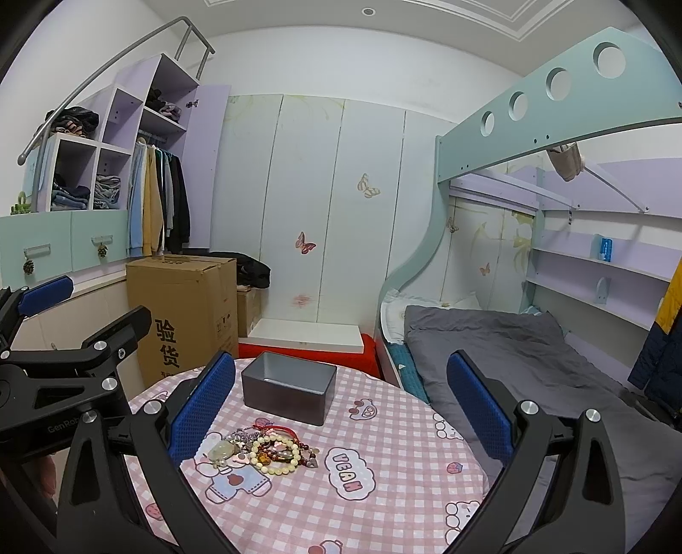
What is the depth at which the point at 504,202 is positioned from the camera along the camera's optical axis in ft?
4.94

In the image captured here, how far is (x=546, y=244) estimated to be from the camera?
1.47m

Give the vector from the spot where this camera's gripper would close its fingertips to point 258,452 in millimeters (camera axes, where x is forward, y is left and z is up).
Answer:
(161, 112, -202)

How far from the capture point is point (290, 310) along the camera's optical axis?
163.8 cm

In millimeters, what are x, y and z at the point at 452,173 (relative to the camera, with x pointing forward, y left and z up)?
(1249, -601, 556)

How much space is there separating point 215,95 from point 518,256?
2.37 m

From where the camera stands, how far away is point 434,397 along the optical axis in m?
0.82

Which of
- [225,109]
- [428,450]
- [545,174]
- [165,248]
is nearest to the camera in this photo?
[428,450]

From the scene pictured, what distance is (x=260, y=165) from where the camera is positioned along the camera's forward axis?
1456 millimetres

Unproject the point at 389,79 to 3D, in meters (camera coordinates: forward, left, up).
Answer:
(1.378, -0.330, 1.318)

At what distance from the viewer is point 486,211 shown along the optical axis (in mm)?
1535

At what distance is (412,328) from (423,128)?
4.042 feet

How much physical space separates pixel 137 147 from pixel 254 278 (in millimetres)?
957

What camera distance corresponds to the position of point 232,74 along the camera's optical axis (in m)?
1.31

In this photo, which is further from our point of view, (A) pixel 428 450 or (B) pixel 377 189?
(B) pixel 377 189

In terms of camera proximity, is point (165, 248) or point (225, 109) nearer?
point (165, 248)

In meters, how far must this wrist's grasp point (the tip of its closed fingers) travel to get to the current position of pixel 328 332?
1.43

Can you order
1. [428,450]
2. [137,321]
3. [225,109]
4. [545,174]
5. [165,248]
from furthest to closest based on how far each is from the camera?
[545,174] > [225,109] > [165,248] > [428,450] > [137,321]

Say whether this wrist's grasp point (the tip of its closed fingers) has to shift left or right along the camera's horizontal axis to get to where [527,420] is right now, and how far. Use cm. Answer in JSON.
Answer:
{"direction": "right", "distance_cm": 5.6}

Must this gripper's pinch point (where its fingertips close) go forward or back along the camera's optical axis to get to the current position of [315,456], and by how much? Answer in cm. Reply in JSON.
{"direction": "forward", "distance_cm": 17.3}

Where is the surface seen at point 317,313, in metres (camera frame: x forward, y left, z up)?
(1.650, 0.142, -0.230)

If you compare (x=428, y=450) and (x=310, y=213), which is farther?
(x=310, y=213)

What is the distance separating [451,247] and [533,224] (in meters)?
0.75

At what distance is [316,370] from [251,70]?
188.8 cm

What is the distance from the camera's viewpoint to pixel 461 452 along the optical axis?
12.19 inches

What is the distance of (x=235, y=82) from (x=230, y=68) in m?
0.16

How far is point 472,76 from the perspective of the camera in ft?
4.48
